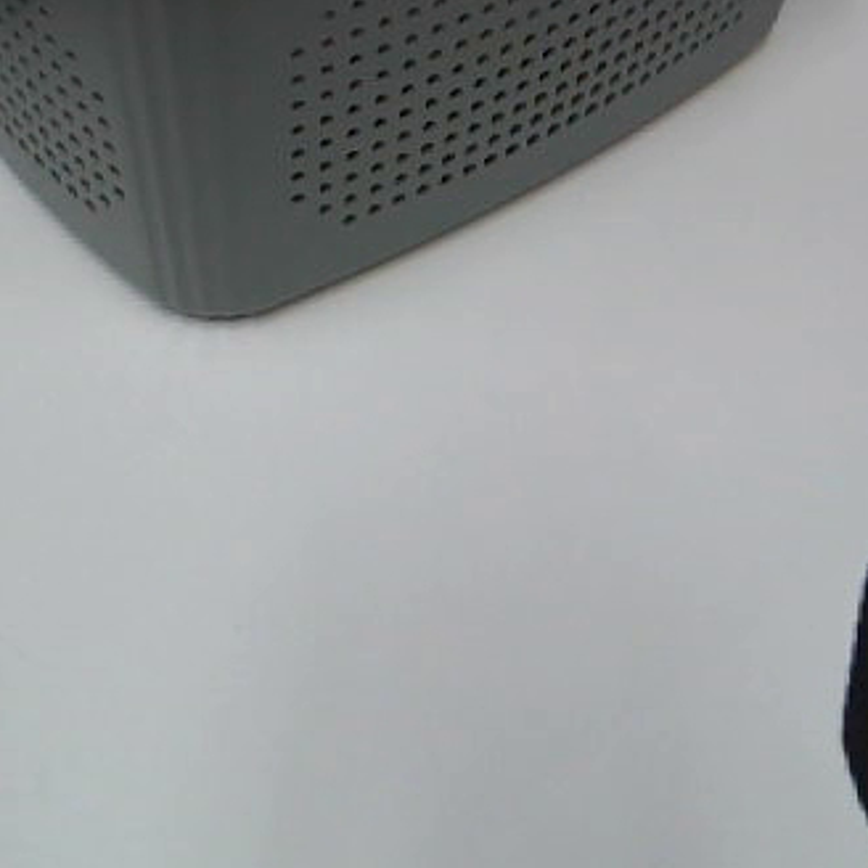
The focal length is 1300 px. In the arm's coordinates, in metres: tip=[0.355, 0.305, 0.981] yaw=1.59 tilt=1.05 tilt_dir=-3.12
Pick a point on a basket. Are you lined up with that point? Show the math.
Basket: at (276, 51)
Spot straight below the gripper: below the picture
Gap right in the picture: about -0.036 m
Gap up in the picture: about 0.248 m
Picture right, in the arm's axes = (cos(yaw), sin(yaw)) = (cos(1.59), sin(1.59)) = (-0.019, 1.000)
Picture up, in the arm's axes = (-sin(yaw), cos(yaw)) = (-1.000, -0.019)
Move = gap right * picture right + gap up * picture up = -0.036 * (-0.019, 1.000) + 0.248 * (-1.000, -0.019) = (-0.247, -0.041) m
Goal = tip + move = (0.355, 0.305) + (-0.247, -0.041) = (0.108, 0.264) m
Length of the move = sqrt((-0.247)^2 + (-0.041)^2) = 0.250 m
Lined up (within 0.02 m)? 0.250 >= 0.02, so no
